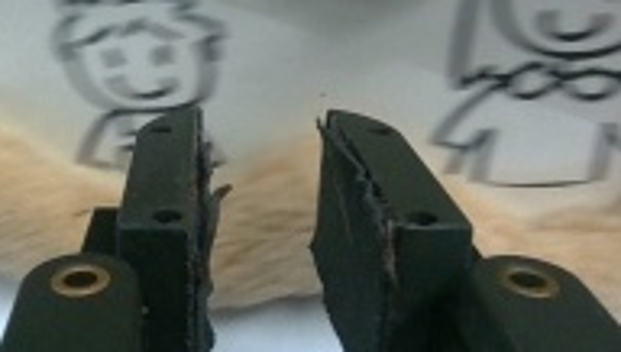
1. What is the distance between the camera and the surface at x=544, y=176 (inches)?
6.4 in.
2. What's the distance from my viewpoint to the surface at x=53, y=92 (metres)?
0.146 m.
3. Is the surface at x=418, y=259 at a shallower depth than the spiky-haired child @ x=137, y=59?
Yes.
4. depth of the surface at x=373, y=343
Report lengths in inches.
3.3 in.
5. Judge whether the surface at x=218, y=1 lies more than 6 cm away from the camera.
Yes.
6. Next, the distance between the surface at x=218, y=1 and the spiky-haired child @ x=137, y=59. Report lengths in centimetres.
2.2 cm.
